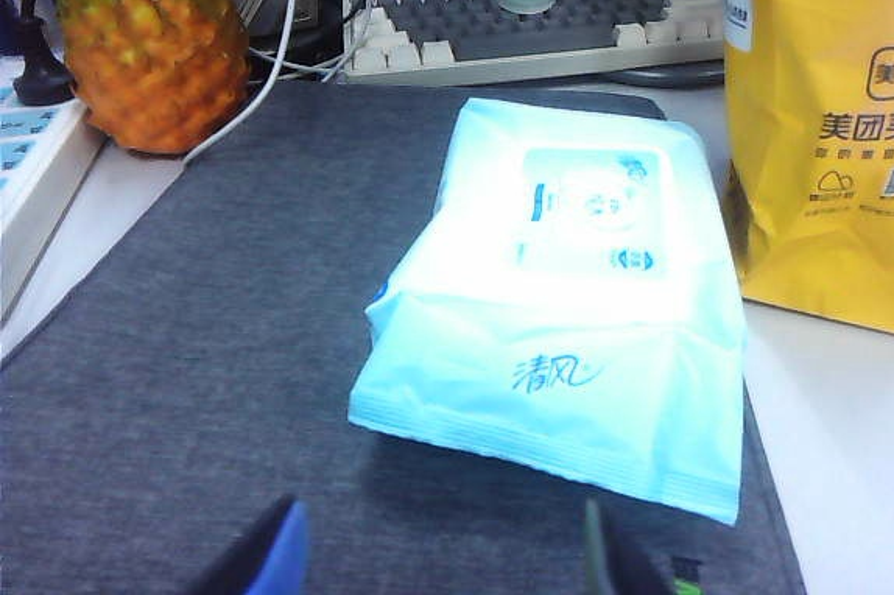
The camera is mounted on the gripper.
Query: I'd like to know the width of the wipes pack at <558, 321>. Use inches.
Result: 4.6 in
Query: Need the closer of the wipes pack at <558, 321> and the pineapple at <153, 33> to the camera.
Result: The wipes pack
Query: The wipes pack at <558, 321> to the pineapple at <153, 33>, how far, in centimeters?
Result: 30.5 cm
